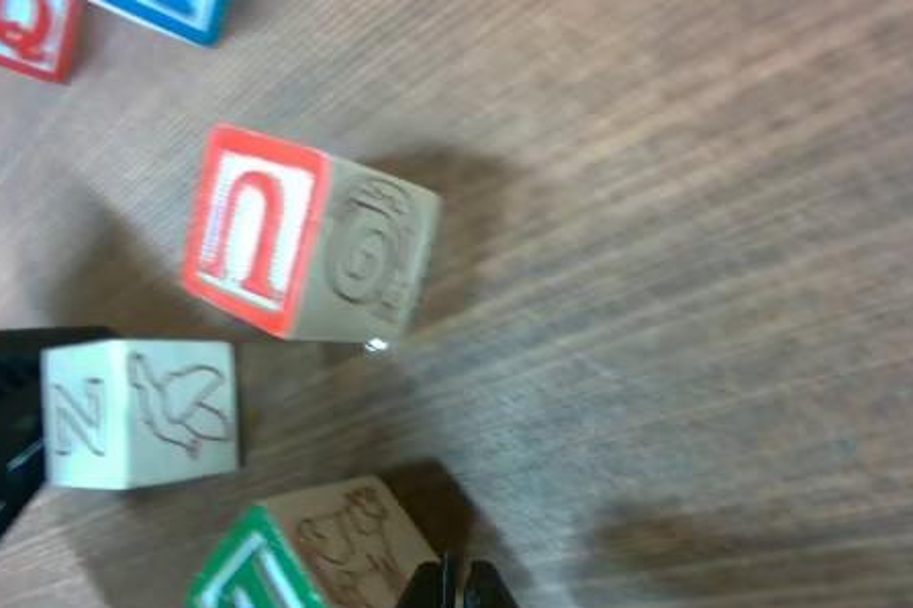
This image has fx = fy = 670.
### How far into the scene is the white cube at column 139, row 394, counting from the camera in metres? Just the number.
0.134

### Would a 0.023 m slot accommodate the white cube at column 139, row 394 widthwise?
No.

